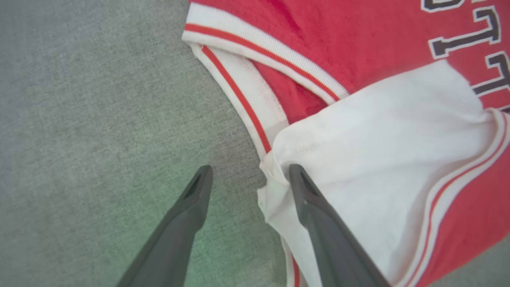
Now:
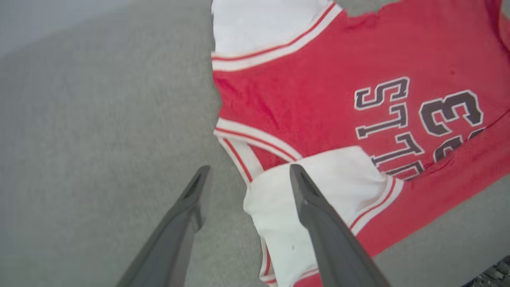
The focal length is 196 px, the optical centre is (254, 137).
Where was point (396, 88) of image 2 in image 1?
out of view
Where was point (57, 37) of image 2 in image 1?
out of view
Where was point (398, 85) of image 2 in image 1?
out of view
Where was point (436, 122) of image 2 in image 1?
out of view
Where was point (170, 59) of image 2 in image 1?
hidden
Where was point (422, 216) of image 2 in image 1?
out of view
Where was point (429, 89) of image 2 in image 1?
out of view
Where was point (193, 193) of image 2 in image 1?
on the gripper
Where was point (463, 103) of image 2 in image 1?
out of view
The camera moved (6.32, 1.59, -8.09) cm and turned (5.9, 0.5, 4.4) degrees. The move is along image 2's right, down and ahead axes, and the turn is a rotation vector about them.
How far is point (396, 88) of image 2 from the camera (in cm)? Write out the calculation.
Match in image 1: out of view, so can't triangulate
Depth ≈ 22.3 cm
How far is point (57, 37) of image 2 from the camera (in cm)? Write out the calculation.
Match in image 1: out of view, so can't triangulate
Depth ≈ 25.2 cm
